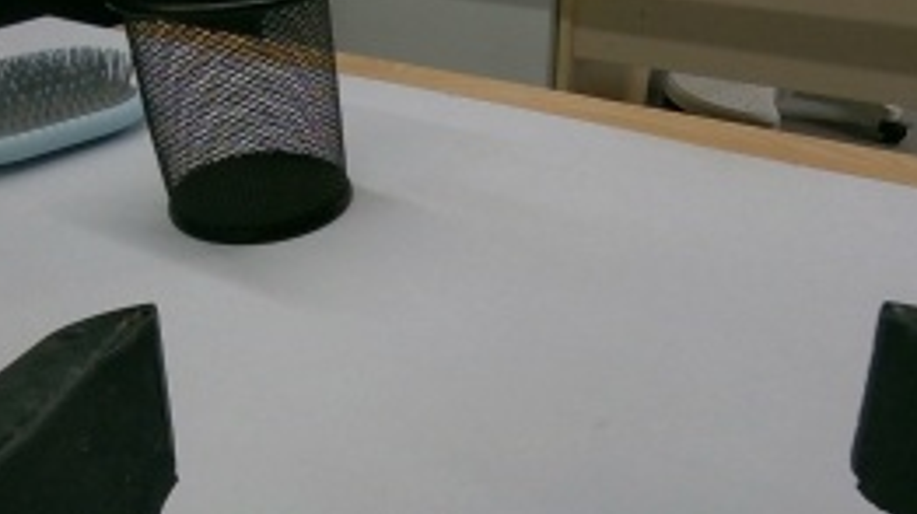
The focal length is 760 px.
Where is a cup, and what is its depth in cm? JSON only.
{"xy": [229, 33], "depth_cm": 27.2}
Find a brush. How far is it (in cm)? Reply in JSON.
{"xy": [12, 110], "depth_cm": 39.8}
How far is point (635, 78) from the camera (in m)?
1.842
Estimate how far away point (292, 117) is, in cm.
30.2
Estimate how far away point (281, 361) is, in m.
0.253
